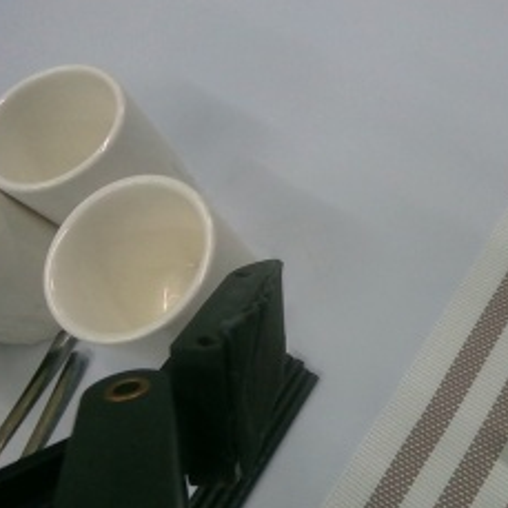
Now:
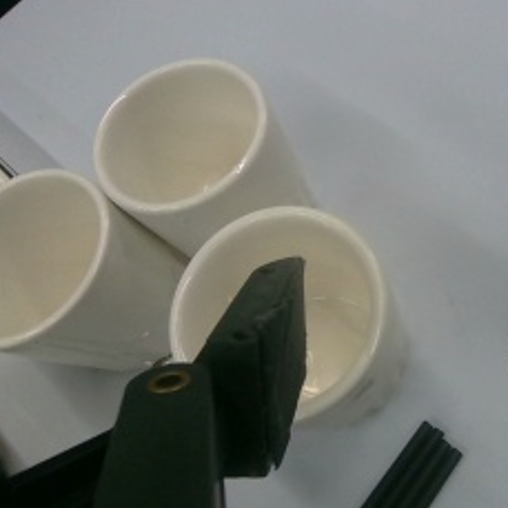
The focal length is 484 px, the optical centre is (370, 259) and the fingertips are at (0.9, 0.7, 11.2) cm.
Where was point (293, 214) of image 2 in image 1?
[150, 181]
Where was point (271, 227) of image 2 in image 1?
[127, 191]
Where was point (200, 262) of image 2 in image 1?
[66, 225]
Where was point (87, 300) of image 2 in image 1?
out of view
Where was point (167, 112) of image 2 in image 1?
[45, 112]
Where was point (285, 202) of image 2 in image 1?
[144, 172]
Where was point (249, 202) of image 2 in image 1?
[113, 174]
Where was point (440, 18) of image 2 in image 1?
[299, 22]
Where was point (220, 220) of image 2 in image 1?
[88, 192]
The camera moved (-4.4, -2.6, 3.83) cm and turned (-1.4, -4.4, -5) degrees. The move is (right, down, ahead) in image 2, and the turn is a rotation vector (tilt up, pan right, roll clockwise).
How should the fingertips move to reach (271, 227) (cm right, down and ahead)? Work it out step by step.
In image 1: (127, 191)
Lens distortion: small
Corrected for the turn = (127, 191) rotated by (1.4, 4.4, 5) degrees = (178, 163)
Disparity in x = 178 - 271 = -93 px
Pixels from centre = 178 - 370 = -192 px
Depth = (focal length * move right - pixels from centre * move ahead) / disparity = (484 * (-4.4) - (-192) * 3.83) / (-93) = (-2129.6 - (-735.36)) / (-93) = -1394.24 / (-93) = 15.0 cm
Right of the camera = (x - centre x) * depth / focal length = (271 - 370) * 15.0 / 484 = -3.1 cm
Down from the camera = (y - centre y) * depth / focal length = (227 - 259) * 15.0 / 484 = -1.0 cm
Offset = (right, down, depth) - fingertips = (-3.1, -1.0, 15.0) - (0.9, 0.7, 11.2) = (-4.0, -1.7, 3.8) cm
If I closed now, would that point be between the fingertips? no
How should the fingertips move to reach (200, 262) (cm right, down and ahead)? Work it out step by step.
In image 1: (66, 225)
Lens distortion: small
Corrected for the turn = (66, 225) rotated by (1.4, 4.4, 5) degrees = (119, 191)
Disparity in x = 119 - 200 = -81 px
Pixels from centre = 119 - 370 = -251 px
Depth = (focal length * move right - pixels from centre * move ahead) / disparity = (484 * (-4.4) - (-251) * 3.83) / (-81) = (-2129.6 - (-961.33)) / (-81) = -1168.27 / (-81) = 14.4 cm
Right of the camera = (x - centre x) * depth / focal length = (200 - 370) * 14.4 / 484 = -5.1 cm
Down from the camera = (y - centre y) * depth / focal length = (262 - 259) * 14.4 / 484 = 0.1 cm
Offset = (right, down, depth) - fingertips = (-5.1, 0.1, 14.4) - (0.9, 0.7, 11.2) = (-6.0, -0.6, 3.2) cm
If I closed now, would that point be between the fingertips? no
